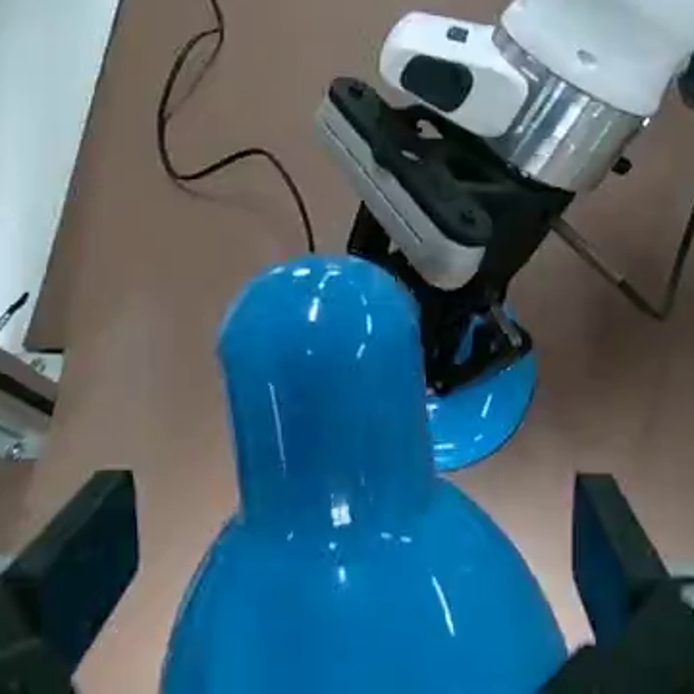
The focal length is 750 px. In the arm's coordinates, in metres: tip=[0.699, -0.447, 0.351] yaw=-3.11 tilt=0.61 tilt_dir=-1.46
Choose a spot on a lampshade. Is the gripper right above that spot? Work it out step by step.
Lampshade: at (359, 540)
Going straight down, the gripper lands at: (359, 484)
Offset right in the image ~ 0.001 m
Offset up in the image ~ -0.011 m
Image right, in the arm's axes = (cos(yaw), sin(yaw)) = (cos(-3.11), sin(-3.11)) = (-1.000, -0.032)
Image up, in the arm's axes = (-sin(yaw), cos(yaw)) = (0.032, -1.000)
Move = offset right * image right + offset up * image up = 0.001 * (-1.000, -0.032) + (-0.011) * (0.032, -1.000) = (-0.001, 0.011) m
Goal = tip + move = (0.699, -0.447) + (-0.001, 0.011) = (0.698, -0.436) m
Length of the move = sqrt((-0.001)**2 + 0.011**2) = 0.011 m
Lined up (within 0.02 m)? 0.011 < 0.02, so yes
